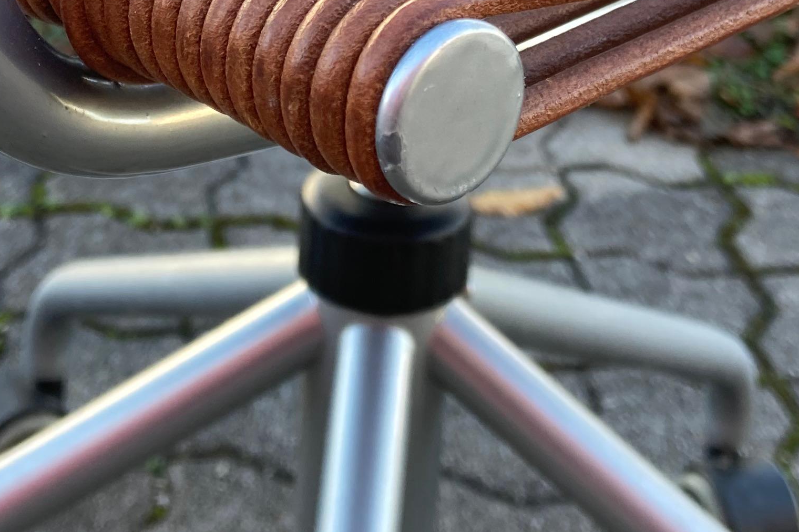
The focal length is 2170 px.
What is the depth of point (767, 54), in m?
1.649
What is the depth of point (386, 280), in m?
0.974
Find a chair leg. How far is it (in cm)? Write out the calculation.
Position in the image: (625, 343)
Edge pixels: (468, 280), (752, 394)
Size in the image = √((752 − 468)² + (394 − 280)²) = 306 px
Physical size ≈ 15.8 cm
Distance = focal length × physical size ÷ size in the image = 2170 × 15.8 ÷ 306 = 112.0 cm
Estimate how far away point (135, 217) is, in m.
1.412
